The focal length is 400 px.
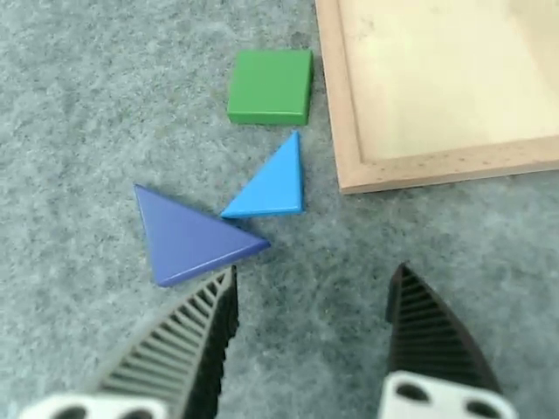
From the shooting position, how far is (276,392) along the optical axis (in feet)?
0.507

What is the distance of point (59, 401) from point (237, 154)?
125 millimetres

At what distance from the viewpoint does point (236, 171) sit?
180 mm

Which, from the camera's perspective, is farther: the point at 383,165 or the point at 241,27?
the point at 241,27

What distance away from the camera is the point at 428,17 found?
0.591 ft

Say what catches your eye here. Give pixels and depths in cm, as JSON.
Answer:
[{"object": "green square", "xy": [269, 85], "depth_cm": 17.8}, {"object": "dark blue triangle", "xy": [187, 240], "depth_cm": 16.1}, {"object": "light blue triangle", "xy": [269, 185], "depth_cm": 16.5}]

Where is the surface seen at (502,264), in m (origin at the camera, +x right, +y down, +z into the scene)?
(0.088, 0.020, 0.151)

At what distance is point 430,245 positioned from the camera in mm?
156

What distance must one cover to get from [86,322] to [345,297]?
0.111 meters

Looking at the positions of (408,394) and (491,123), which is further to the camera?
(491,123)

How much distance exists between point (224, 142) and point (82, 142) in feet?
0.233

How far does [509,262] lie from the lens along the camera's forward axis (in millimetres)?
151

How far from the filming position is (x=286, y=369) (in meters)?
0.155

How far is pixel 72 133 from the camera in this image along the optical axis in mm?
197

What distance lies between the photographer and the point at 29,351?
0.566 feet

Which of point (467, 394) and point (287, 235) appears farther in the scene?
point (287, 235)

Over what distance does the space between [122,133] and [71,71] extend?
0.165 ft

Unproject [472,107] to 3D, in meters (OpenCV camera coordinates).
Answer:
(0.084, -0.044, 0.167)
